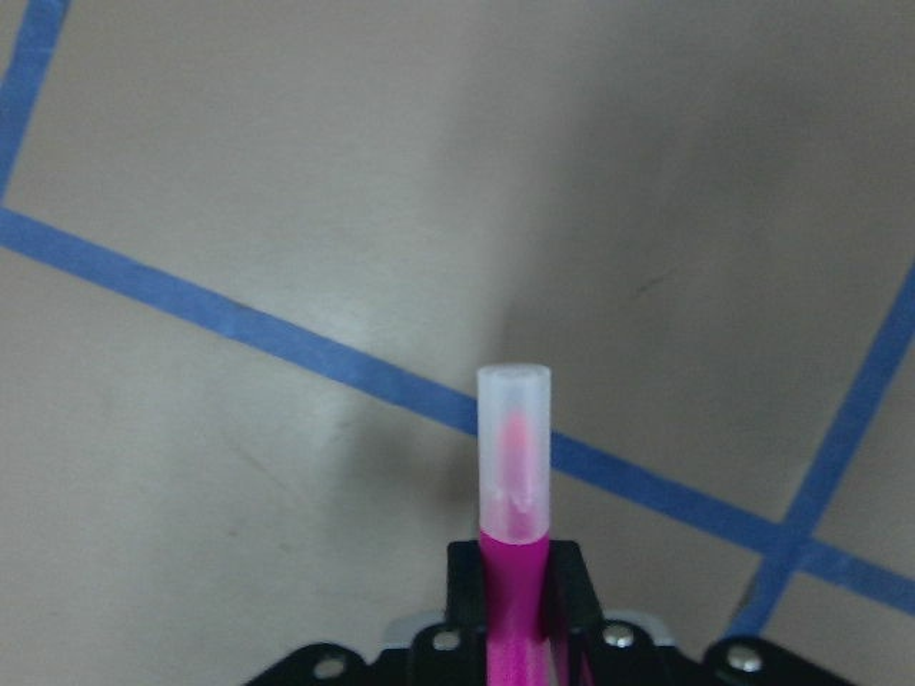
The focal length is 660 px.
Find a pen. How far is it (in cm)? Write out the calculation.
Location: (512, 403)
Edge pixels: (481, 525), (548, 525)
Span in pixels = 548 − 481 = 67 px
True span ≈ 1.5 cm
Distance from the camera = focal length × true span ÷ span in pixels = 660 × 1.5 ÷ 67 = 14.8 cm
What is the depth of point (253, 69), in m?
0.171
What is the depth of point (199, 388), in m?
0.183
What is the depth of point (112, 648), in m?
0.193
